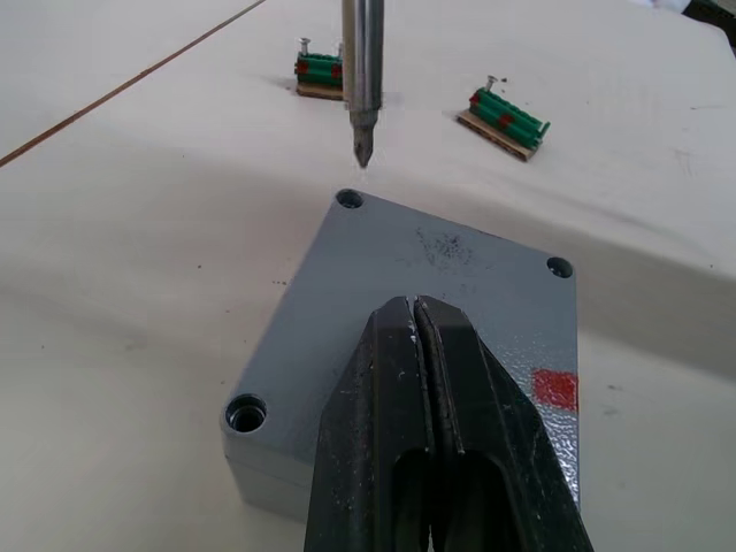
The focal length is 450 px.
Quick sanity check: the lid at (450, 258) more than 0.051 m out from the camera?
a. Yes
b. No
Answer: a. Yes
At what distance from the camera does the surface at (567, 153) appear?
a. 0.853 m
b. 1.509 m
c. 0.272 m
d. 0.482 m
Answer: c. 0.272 m
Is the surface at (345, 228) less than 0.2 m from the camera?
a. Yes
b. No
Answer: a. Yes
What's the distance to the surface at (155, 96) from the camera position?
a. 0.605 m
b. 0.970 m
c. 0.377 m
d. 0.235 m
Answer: d. 0.235 m
